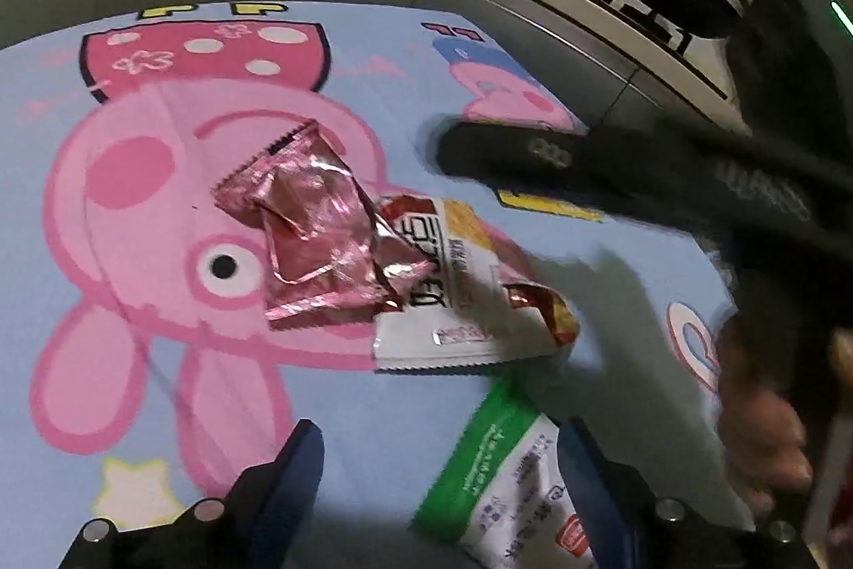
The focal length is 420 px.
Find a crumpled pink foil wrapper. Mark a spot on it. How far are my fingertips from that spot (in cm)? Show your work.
Where the fingertips would meet: pixel (437, 424), depth ≈ 13.1 cm
Crumpled pink foil wrapper: pixel (308, 236), depth ≈ 14.8 cm
Forward = object depth - fingertip depth = 14.8 - 13.1 = 1.7 cm
Right of the fingertips ≈ -4.7 cm
Down from the fingertips ≈ -6.4 cm
Total distance = sqrt(forward^2 + right^2 + down^2) = sqrt(1.7^2 + (-4.7)^2 + (-6.4)^2) = 8.1 cm
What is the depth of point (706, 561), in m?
0.06
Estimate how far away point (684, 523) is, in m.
0.07
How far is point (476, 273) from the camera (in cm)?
17.1
